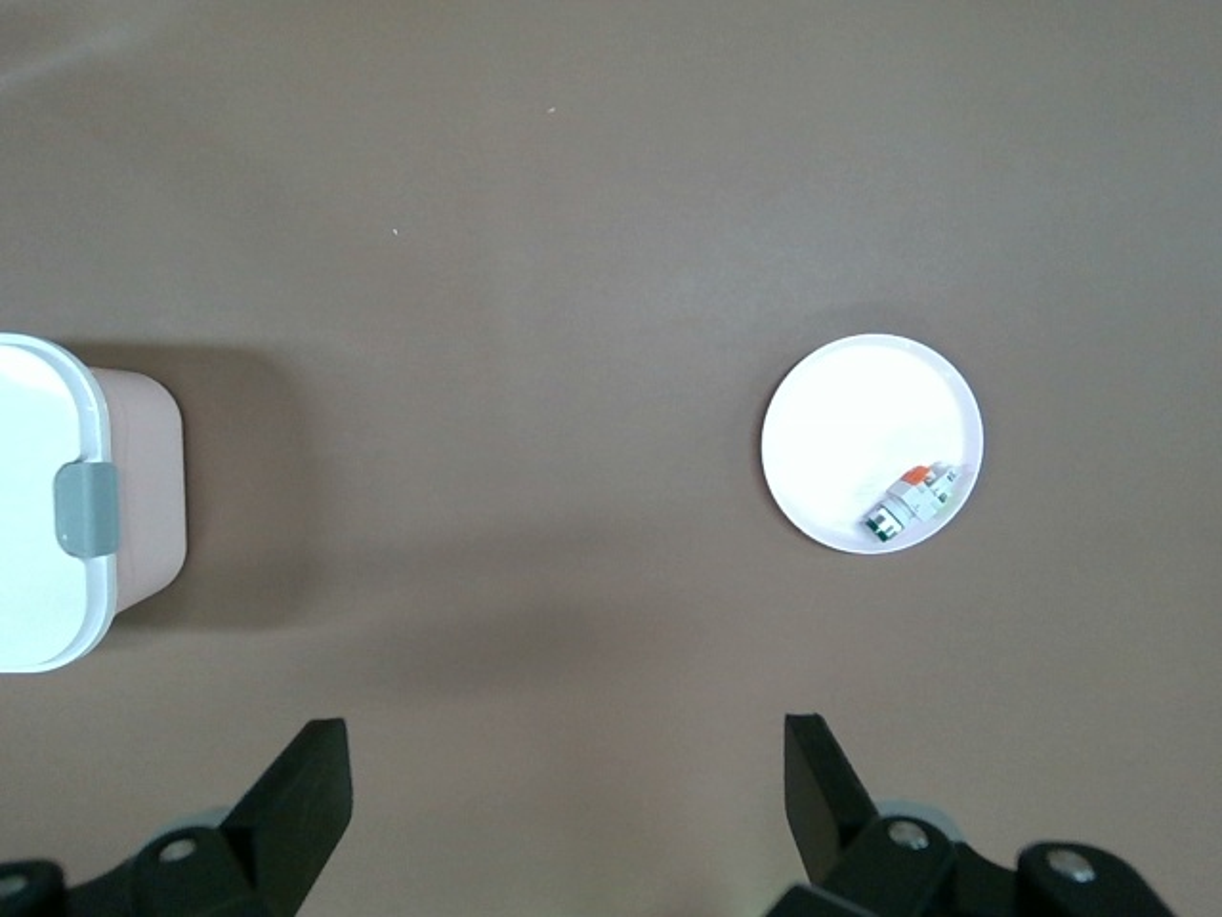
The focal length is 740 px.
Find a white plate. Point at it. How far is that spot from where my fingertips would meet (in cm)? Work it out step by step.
Where the fingertips would meet: at (566, 730), depth ≈ 16.4 cm
White plate: at (875, 405), depth ≈ 62.8 cm
Ahead = object depth − fingertip depth = 62.8 − 16.4 = 46.4 cm
Right of the fingertips ≈ 23.2 cm
Down from the fingertips ≈ -10.7 cm
Distance = √(ahead² + right² + down²) = √(46.4² + 23.2² + (-10.7)²) = 53.0 cm
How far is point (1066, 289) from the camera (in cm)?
61.8
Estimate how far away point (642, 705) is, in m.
0.663
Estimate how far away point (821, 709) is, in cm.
65.8
